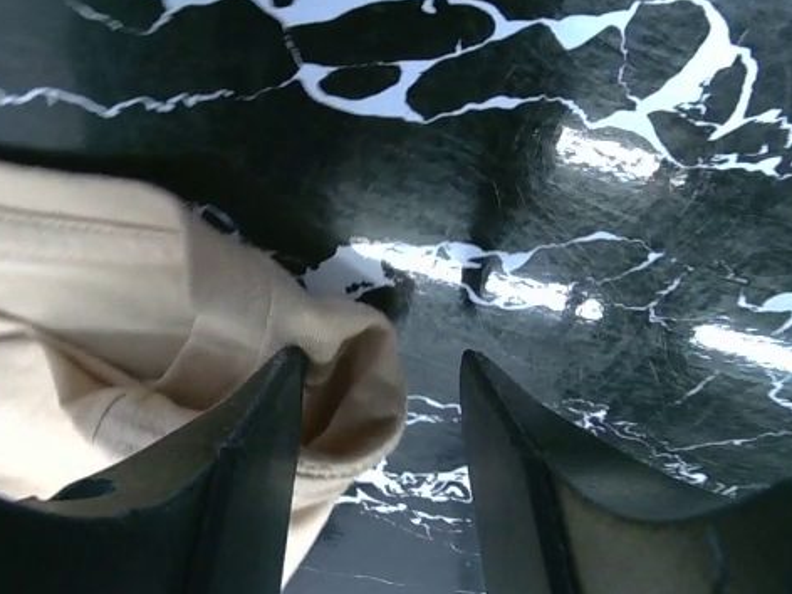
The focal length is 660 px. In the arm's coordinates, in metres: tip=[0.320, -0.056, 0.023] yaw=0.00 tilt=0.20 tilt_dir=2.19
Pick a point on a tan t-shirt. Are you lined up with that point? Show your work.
Tan t-shirt: pixel (42, 321)
Where the gripper would land: (380, 360)
Gap right in the image ≈ -0.084 m
Gap up in the image ≈ 0.001 m
Image right, in the arm's axes = (cos(yaw), sin(yaw)) = (cos(0.00), sin(0.00)) = (1.000, 0.000)
Image up, in the arm's axes = (-sin(yaw), cos(yaw)) = (0.000, 1.000)
Move = gap right × image right + gap up × image up = -0.084 × (1.000, 0.000) + 0.001 × (0.000, 1.000) = (-0.084, 0.001) m
Goal = tip + move = (0.320, -0.056) + (-0.084, 0.001) = (0.236, -0.055) m
Length of the move = √((-0.084)² + 0.001²) = 0.084 m
Lined up (within 0.02 m)? 0.084 ≥ 0.02, so no
